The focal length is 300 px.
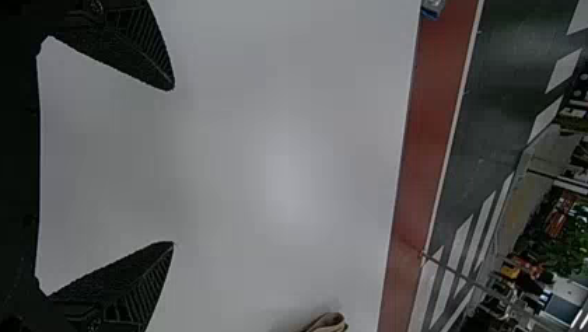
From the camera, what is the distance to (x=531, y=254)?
837.5 cm

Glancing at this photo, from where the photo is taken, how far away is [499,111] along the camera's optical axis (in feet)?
12.070

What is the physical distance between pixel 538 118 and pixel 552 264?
501.7cm

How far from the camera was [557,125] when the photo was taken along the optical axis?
670.6cm

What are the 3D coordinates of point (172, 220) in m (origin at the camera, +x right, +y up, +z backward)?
(-0.113, -0.051, -0.282)

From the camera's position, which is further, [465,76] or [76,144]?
[465,76]

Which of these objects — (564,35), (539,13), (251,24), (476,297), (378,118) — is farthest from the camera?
(476,297)

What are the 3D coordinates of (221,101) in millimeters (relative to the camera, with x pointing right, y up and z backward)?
(-65, 58, -275)

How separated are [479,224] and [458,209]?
4.877 feet

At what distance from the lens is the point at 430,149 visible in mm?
2670

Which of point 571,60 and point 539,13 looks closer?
point 539,13

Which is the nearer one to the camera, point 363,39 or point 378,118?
point 363,39

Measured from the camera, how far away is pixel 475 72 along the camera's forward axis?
9.097 ft

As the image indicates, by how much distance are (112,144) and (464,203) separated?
176.44 inches

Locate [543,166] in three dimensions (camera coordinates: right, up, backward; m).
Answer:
(5.495, 0.000, -6.597)

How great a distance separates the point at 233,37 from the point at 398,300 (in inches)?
148.70

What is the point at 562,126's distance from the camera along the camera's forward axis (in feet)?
22.307

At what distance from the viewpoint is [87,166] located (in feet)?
0.722

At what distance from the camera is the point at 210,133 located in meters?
0.278

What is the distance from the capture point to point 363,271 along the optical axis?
1.972 ft

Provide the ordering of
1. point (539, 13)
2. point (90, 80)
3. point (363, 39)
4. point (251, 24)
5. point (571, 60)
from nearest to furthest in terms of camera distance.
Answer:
point (90, 80)
point (251, 24)
point (363, 39)
point (539, 13)
point (571, 60)

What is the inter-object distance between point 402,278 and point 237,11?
3.514 m

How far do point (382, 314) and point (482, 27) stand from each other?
2.930 m
